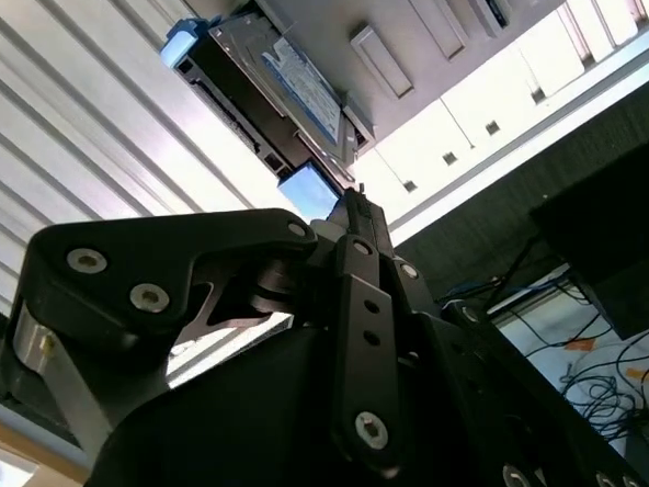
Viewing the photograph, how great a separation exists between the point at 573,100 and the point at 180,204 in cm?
33.3

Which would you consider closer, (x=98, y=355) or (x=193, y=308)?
(x=98, y=355)

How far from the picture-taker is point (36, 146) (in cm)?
36.3

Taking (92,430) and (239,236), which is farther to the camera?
(239,236)

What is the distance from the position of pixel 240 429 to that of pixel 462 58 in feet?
1.019

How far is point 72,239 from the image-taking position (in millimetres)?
80

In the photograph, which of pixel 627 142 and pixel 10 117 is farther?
pixel 627 142

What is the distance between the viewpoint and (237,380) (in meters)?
0.073

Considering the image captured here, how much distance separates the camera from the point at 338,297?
98mm

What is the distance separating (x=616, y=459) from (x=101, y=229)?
0.115 meters

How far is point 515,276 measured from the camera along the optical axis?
1.323 metres

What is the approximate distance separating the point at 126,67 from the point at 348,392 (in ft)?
1.116

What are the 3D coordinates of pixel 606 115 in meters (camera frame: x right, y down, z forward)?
(0.728, -0.329, 1.108)

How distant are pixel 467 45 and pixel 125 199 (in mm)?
304

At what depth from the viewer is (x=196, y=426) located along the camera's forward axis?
0.204 feet

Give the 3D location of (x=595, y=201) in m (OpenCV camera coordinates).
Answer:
(0.711, -0.111, 1.127)

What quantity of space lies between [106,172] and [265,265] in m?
0.321

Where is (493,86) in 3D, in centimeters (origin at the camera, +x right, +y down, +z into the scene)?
(12.8, -11.9, 32.6)

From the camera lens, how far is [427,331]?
99mm

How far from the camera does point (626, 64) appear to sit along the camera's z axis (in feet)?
1.036

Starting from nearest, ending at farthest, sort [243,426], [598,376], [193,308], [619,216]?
[243,426] < [193,308] < [619,216] < [598,376]

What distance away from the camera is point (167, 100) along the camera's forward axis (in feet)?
1.117

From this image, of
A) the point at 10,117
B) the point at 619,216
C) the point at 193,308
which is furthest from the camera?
the point at 619,216
